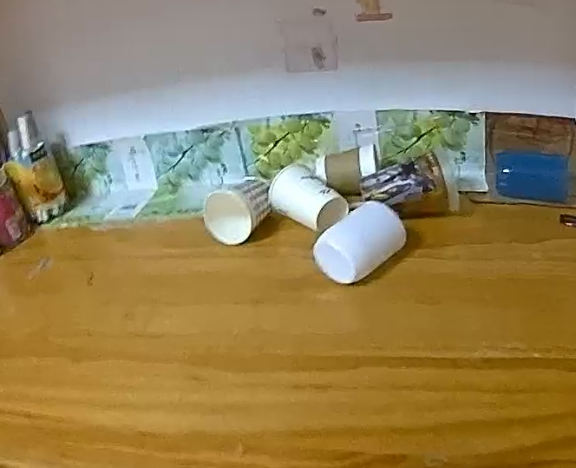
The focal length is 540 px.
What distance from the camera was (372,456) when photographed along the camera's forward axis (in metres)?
0.374

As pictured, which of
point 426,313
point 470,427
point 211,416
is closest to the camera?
point 470,427

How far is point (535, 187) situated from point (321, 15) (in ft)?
1.176

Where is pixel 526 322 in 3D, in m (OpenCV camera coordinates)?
(0.232, 0.077, 0.477)

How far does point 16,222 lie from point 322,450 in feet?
2.143

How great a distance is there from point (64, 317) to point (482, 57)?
63.0cm

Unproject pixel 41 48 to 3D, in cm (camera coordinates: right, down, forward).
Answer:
(-38.8, -32.0, 77.6)

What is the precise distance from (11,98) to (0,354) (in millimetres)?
501

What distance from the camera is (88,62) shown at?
2.555 feet

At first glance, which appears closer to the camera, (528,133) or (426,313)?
(426,313)

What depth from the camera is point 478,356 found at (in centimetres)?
44.9

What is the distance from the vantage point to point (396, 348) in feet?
1.549

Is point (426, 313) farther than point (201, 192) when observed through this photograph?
No

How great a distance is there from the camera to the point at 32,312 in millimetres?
613

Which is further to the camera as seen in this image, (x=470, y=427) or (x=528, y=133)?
(x=528, y=133)

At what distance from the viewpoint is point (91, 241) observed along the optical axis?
29.46 inches

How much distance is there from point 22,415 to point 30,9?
0.634m

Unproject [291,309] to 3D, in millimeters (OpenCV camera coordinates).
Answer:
(4, 77, 544)

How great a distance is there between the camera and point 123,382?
1.572 feet

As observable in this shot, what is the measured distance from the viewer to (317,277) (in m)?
0.587

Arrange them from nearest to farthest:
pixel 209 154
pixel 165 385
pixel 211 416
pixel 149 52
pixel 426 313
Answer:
pixel 211 416 < pixel 165 385 < pixel 426 313 < pixel 149 52 < pixel 209 154

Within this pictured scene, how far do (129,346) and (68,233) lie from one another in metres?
0.342

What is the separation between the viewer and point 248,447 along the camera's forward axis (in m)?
0.395
